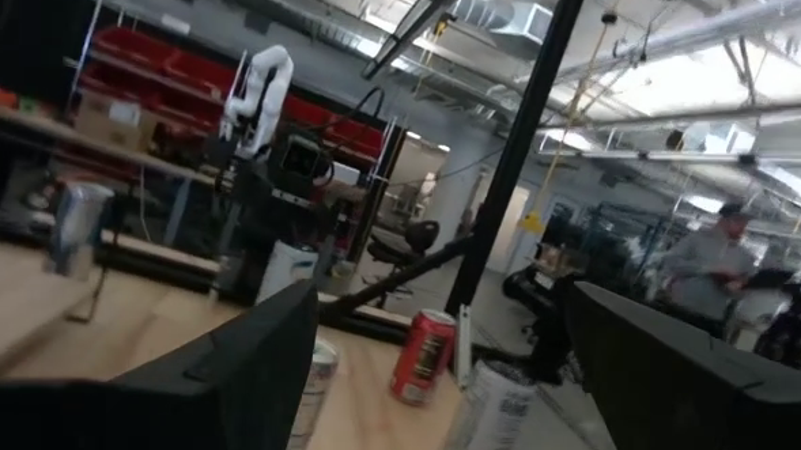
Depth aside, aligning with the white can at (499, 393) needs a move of 6.3 centimetres to the right and 20.5 centimetres down.
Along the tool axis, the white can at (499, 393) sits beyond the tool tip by 20.8 centimetres.
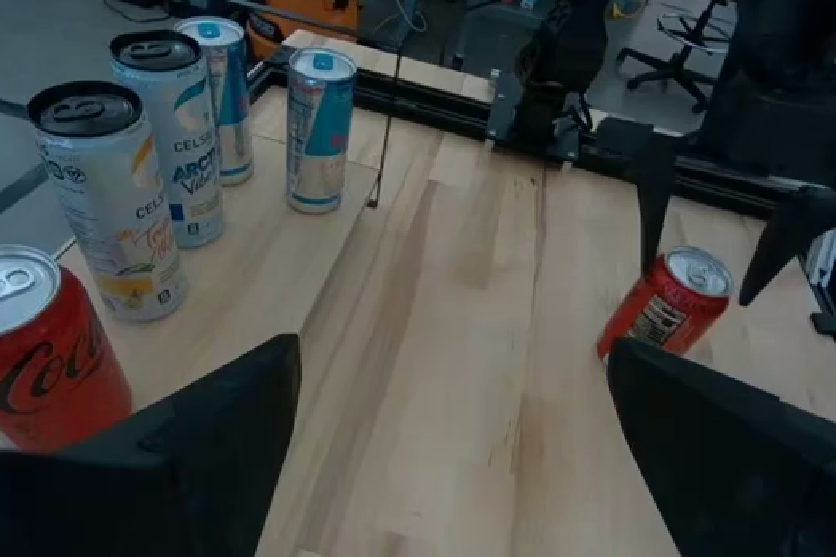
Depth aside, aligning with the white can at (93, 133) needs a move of 18.0 centimetres to the left and 3.4 centimetres up.
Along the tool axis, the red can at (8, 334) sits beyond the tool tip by 9.6 centimetres.
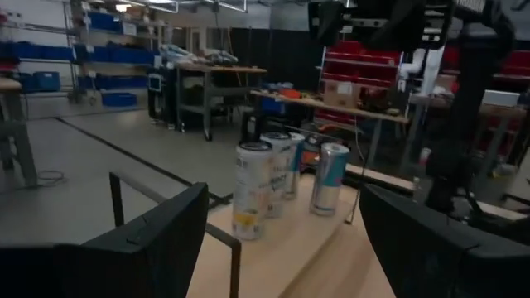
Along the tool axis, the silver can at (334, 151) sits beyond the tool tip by 36.1 centimetres.
